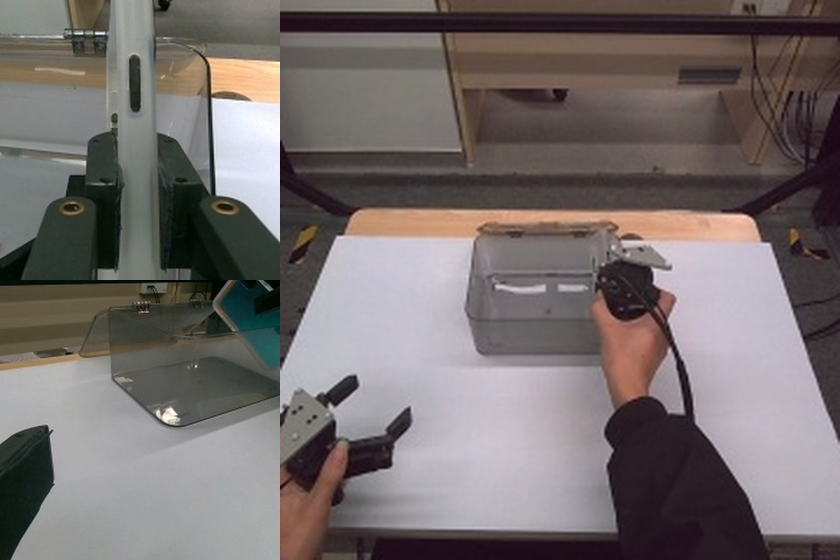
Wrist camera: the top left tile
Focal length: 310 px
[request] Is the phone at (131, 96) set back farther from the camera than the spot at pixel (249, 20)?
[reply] No
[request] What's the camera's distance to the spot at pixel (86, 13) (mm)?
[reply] 1505
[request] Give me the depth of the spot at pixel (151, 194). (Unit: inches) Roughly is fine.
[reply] 3
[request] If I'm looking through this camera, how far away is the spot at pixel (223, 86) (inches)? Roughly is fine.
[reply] 13
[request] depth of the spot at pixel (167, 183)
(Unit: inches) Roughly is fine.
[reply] 3
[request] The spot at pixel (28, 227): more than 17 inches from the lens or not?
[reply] No
